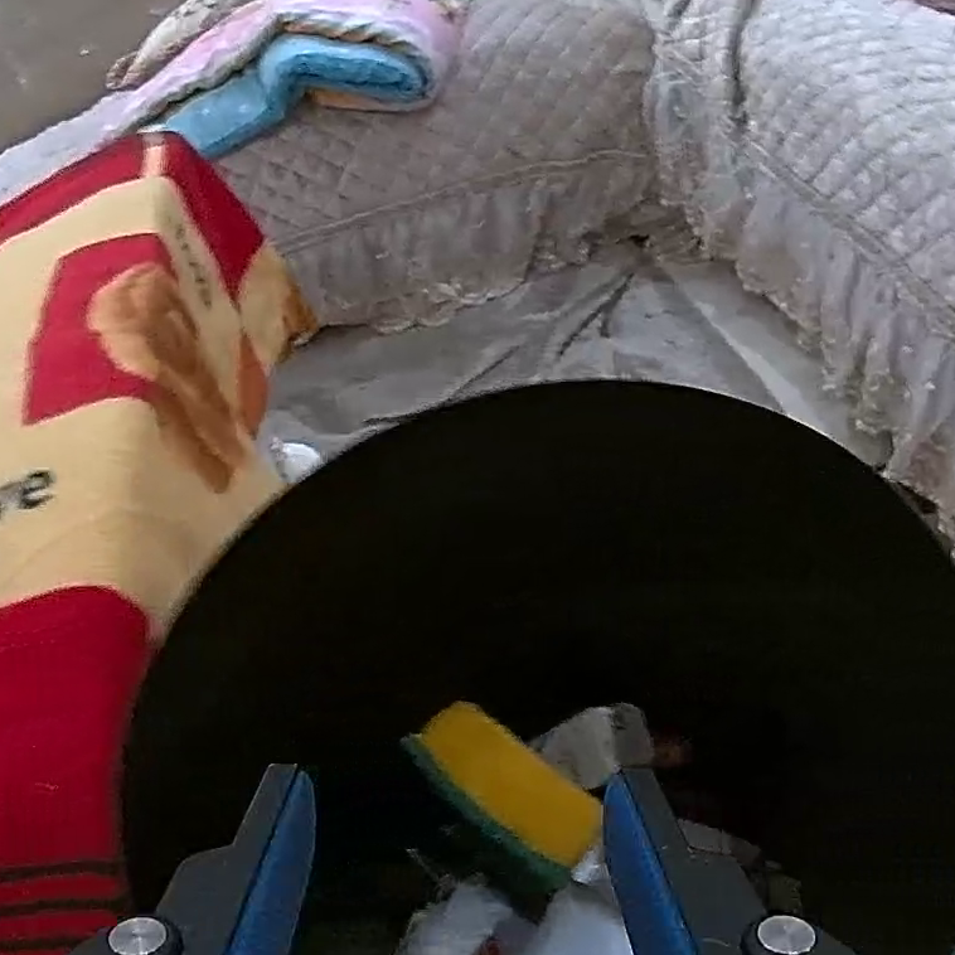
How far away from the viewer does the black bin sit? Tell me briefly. 185 mm.
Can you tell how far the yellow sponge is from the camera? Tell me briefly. Somewhere near 234 mm.
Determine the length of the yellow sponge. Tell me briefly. It's about 65 mm long.
